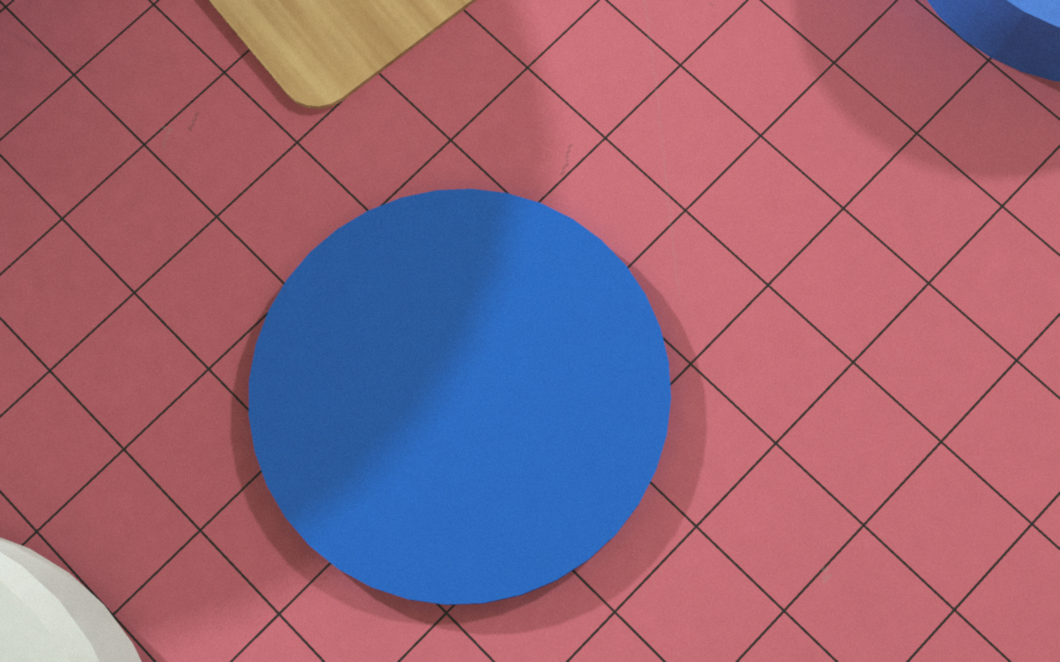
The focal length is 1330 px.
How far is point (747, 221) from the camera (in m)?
0.316
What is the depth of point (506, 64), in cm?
32.7
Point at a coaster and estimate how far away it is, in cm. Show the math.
Location: (460, 396)
Endpoints: (248, 396), (670, 396)
Size in pixels = 670 − 248 = 422 px
Physical size ≈ 9.6 cm
Depth = focal length × physical size ÷ size in pixels = 1330 × 9.6 ÷ 422 = 30.3 cm
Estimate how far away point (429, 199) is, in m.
0.315
